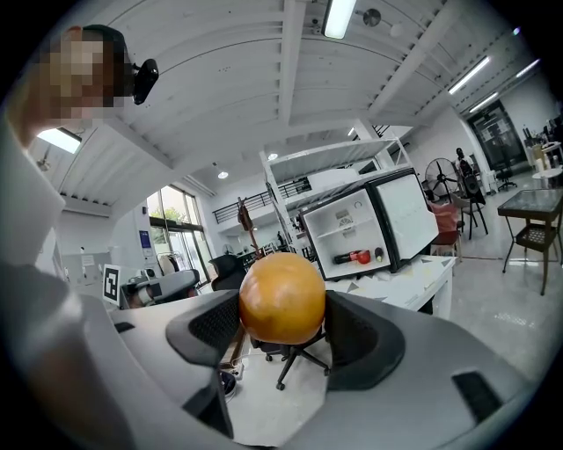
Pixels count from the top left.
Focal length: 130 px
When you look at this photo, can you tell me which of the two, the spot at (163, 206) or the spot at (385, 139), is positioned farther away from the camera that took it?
The spot at (163, 206)
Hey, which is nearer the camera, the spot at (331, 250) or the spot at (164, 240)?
The spot at (331, 250)
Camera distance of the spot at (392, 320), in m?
0.05 m
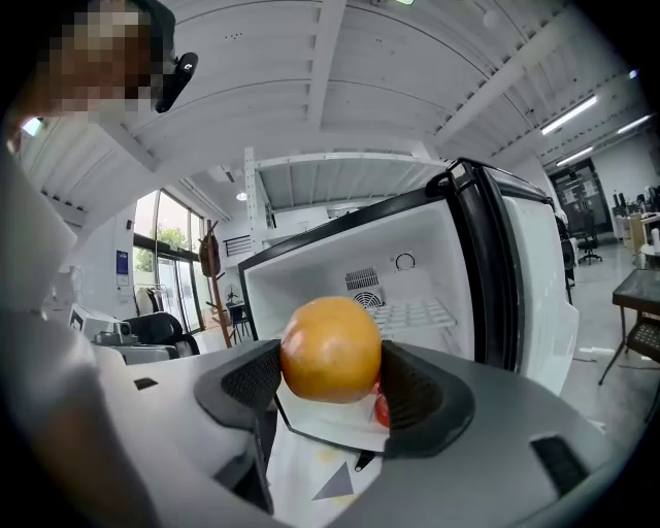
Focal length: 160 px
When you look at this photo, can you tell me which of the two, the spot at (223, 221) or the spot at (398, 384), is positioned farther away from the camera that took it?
The spot at (223, 221)
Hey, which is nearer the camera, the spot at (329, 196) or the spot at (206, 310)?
The spot at (329, 196)
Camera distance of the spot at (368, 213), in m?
0.19 m
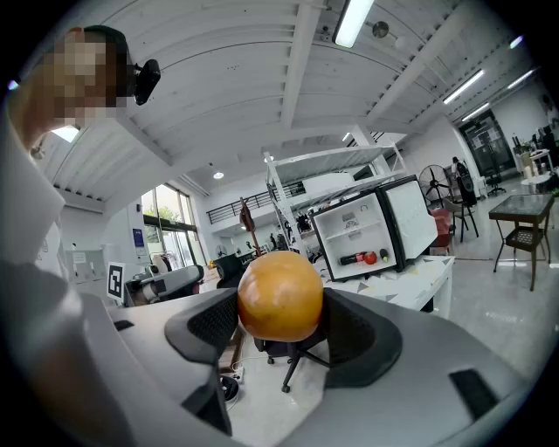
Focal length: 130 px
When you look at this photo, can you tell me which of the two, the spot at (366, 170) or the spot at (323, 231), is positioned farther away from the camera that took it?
The spot at (366, 170)
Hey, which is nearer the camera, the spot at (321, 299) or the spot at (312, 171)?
The spot at (321, 299)
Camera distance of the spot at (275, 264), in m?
0.10 m
